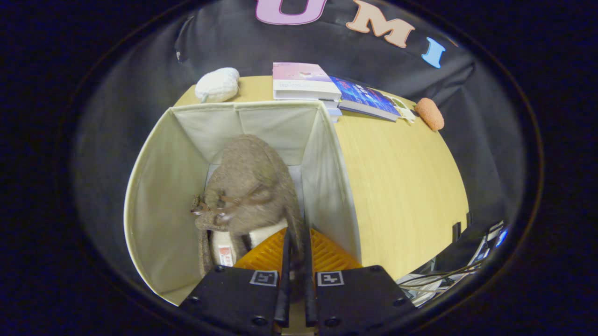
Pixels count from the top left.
(1) Tell me the distance from the viewpoint to the surface at column 245, row 120. Reply in plain English.
Solution: I'd say 15.4 cm.
(2) which is deeper the surface at column 408, row 122 or the surface at column 400, row 141
Reply in plain English.
Solution: The surface at column 408, row 122 is the farther one.
(3) At what distance from the camera does the surface at column 378, row 231 appear? Reply in plain English.
Solution: Looks like 26.7 cm.
(4) If you measured from the camera, would the surface at column 257, row 200 or the surface at column 398, row 273 be closer? Reply in plain English.
Solution: The closer one is the surface at column 257, row 200.
(5) camera to the surface at column 387, row 141 distance pls
Reply in plain English.
Solution: 39.2 cm from the camera.
